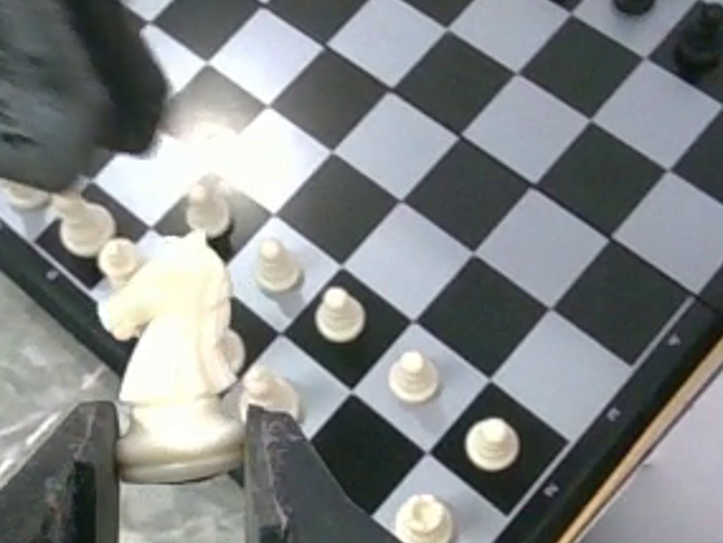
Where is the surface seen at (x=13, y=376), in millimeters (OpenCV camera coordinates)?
(-128, 39, 392)

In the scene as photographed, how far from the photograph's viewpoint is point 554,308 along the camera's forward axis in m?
0.373

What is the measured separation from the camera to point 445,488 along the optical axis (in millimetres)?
352

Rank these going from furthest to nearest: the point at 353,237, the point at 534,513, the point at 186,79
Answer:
the point at 186,79, the point at 353,237, the point at 534,513

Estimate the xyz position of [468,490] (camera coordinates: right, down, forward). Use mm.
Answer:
(32, 69, 351)

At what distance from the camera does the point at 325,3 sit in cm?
42.5

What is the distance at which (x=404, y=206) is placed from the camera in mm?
390

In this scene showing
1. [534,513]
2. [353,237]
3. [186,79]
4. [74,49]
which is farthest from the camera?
[186,79]

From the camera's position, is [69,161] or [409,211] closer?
[69,161]

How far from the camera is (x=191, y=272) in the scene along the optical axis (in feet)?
0.478

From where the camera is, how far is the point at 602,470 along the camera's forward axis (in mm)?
352

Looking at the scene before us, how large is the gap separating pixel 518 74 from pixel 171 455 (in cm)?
29.3

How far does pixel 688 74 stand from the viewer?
15.87 inches

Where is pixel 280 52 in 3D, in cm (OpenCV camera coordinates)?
(-3.2, -8.3, 41.8)

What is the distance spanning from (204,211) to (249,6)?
9.3cm

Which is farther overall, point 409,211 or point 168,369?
point 409,211

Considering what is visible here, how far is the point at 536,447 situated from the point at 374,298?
0.072 m

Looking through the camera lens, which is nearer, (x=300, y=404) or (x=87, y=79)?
(x=87, y=79)

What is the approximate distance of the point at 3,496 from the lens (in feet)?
0.369

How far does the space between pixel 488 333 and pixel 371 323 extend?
39mm

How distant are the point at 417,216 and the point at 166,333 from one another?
25.1cm

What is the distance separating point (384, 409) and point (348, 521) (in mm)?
259

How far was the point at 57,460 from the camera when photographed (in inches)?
4.93
